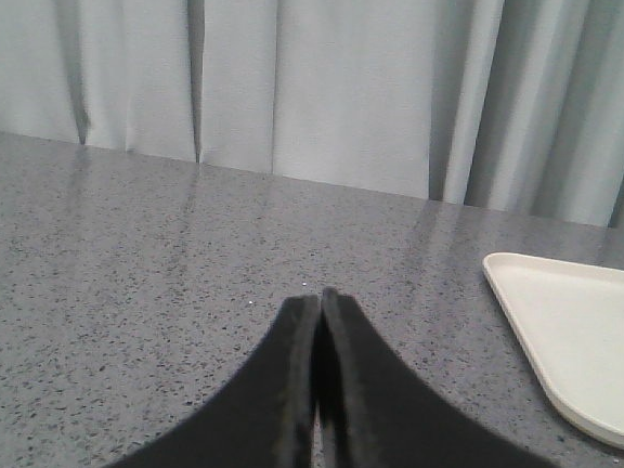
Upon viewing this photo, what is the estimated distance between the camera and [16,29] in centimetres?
59.5

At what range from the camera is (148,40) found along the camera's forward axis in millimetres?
582

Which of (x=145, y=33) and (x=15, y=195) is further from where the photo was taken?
(x=145, y=33)

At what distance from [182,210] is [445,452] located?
443 mm

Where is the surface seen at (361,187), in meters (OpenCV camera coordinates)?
(0.060, -0.056, 0.638)

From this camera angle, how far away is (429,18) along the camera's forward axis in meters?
0.567

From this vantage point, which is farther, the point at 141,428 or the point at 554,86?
the point at 554,86

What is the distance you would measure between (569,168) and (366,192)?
250 millimetres

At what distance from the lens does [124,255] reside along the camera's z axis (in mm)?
382

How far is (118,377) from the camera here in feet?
0.851

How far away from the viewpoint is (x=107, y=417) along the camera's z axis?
235 mm

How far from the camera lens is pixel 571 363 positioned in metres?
0.324

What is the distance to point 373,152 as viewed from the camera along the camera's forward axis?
0.621m

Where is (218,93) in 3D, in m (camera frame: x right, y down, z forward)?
(-0.106, -0.159, 0.596)

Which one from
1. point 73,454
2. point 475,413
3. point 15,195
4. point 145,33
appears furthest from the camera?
point 145,33

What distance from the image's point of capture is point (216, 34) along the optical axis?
0.568 metres

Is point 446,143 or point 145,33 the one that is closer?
point 145,33

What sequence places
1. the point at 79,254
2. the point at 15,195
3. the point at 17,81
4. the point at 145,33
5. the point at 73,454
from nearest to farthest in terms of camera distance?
the point at 73,454 < the point at 79,254 < the point at 15,195 < the point at 145,33 < the point at 17,81

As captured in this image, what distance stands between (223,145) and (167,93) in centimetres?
8.5

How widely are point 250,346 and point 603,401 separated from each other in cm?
19.4

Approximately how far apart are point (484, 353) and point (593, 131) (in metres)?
0.411

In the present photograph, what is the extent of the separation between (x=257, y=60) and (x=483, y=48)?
0.818 ft

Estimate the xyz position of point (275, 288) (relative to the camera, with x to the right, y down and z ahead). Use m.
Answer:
(-0.025, 0.037, 0.365)
